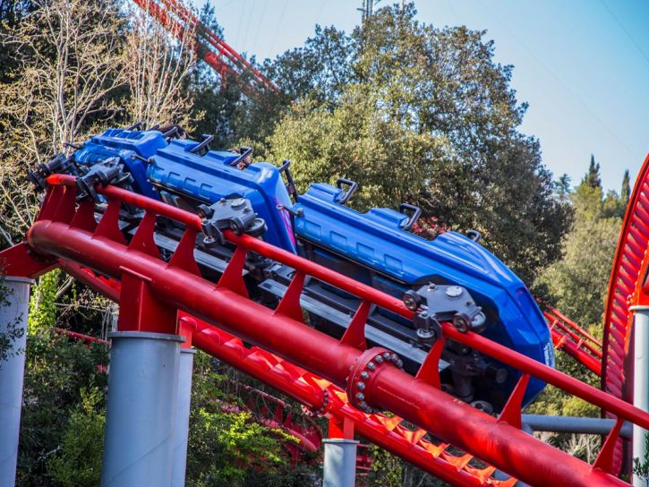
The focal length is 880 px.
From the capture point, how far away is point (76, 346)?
450 inches

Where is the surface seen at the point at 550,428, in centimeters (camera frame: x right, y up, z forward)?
(141, -115, 547)

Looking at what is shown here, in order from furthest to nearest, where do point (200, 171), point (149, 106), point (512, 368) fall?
point (149, 106) > point (200, 171) > point (512, 368)

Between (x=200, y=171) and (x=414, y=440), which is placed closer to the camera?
(x=200, y=171)

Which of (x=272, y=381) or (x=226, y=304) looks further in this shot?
(x=272, y=381)

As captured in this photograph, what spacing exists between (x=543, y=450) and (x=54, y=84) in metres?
11.7

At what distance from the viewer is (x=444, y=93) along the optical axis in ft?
62.9

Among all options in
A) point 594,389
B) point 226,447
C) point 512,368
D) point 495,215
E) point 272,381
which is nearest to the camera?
point 594,389

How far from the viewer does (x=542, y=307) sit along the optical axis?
19.2 m

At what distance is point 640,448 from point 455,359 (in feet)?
7.30

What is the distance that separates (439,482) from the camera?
601 inches

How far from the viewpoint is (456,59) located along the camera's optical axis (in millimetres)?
19793

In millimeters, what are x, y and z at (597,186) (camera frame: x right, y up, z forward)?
(19327, 4024, 62155)

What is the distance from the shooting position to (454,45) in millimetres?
19794

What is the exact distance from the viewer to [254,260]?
5.67 meters

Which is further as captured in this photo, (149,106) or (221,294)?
(149,106)

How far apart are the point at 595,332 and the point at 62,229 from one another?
2044 cm

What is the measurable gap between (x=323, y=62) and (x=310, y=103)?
102 inches

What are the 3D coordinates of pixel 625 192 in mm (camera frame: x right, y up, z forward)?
(20501, 3447, 59834)

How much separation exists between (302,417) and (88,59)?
726 cm

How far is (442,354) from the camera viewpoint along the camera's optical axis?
5.09 metres

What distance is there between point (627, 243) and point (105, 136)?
4205 millimetres

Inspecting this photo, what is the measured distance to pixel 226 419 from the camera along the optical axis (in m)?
12.6
